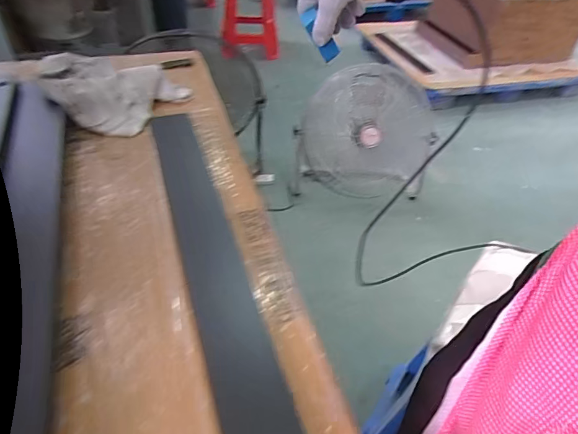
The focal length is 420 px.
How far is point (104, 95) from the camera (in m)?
0.591
